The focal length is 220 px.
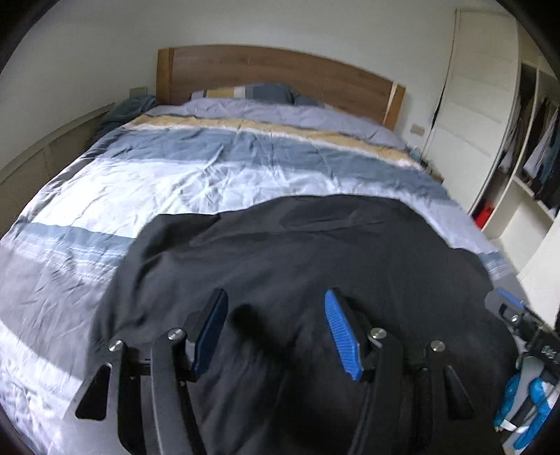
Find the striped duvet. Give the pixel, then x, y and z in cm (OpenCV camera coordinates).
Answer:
(175, 165), at (-28.8, -20.2, 53.9)

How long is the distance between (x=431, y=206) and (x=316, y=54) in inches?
50.49

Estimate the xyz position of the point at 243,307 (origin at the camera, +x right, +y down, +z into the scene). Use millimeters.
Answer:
(-21, 44, 128)

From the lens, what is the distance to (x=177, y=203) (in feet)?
1.342

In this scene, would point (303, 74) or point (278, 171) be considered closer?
point (278, 171)

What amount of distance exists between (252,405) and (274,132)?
1.003 metres

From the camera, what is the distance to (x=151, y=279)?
0.161 metres

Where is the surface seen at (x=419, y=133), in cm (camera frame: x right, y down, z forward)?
(134.0, -96.9, 154.3)

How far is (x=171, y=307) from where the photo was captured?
0.143 m

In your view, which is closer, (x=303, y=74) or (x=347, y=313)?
(x=347, y=313)

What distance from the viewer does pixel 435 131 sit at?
1.457m

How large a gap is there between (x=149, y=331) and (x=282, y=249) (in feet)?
0.412

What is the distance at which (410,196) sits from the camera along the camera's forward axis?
66.5 cm

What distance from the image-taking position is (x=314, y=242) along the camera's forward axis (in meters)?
0.168

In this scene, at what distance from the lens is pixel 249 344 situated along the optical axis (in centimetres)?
11.1

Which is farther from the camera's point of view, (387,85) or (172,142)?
(387,85)

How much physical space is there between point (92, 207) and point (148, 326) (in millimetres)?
410

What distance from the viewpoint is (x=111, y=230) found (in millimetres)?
321
